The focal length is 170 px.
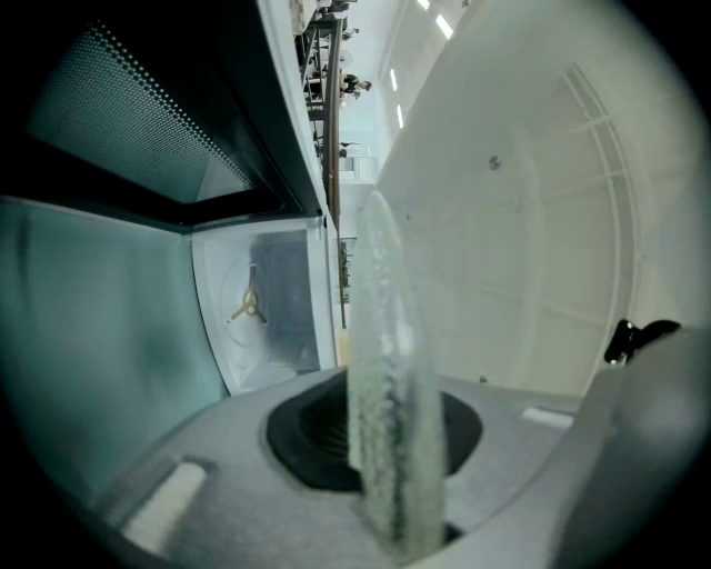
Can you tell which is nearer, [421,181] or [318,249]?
[318,249]

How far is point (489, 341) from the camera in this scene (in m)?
2.515

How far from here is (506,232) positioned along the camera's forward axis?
209.0 centimetres

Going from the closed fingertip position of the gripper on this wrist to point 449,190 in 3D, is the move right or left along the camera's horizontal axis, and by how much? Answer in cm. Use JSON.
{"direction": "right", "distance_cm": 183.1}

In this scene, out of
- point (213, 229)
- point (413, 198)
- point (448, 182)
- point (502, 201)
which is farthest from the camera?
point (413, 198)

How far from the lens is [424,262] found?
4.208m

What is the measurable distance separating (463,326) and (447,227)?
6.993ft

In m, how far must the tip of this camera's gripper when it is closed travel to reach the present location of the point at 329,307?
0.166

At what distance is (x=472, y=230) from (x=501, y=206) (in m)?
0.710

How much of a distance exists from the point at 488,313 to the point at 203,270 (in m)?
3.508

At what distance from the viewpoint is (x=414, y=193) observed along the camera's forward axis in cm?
402.8

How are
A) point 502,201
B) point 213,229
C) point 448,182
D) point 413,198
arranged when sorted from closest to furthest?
1. point 213,229
2. point 502,201
3. point 448,182
4. point 413,198

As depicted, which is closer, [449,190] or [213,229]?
[213,229]

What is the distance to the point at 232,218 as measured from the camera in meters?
0.198

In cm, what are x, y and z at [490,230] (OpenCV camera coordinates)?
(217.5, -85.9, 234.9)

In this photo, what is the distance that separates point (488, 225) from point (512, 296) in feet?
4.067

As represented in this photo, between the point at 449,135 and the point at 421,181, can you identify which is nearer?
the point at 449,135

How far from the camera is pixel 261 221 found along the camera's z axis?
22.5cm

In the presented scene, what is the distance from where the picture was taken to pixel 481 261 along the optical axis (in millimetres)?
2625

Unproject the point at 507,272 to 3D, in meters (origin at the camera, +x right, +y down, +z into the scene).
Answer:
(2.321, -0.140, 2.171)

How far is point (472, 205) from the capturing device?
2579mm

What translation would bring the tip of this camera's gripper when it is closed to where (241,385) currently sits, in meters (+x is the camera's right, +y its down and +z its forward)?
(-0.259, 0.165, 0.167)

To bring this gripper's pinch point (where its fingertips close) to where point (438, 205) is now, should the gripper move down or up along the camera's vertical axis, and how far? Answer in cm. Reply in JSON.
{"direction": "up", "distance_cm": 178.6}

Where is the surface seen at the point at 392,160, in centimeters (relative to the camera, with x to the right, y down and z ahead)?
(72.8, -277.3, 332.4)

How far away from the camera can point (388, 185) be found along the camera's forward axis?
411.3cm

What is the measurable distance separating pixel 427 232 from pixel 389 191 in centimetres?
160.9

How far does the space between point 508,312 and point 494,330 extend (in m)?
0.425
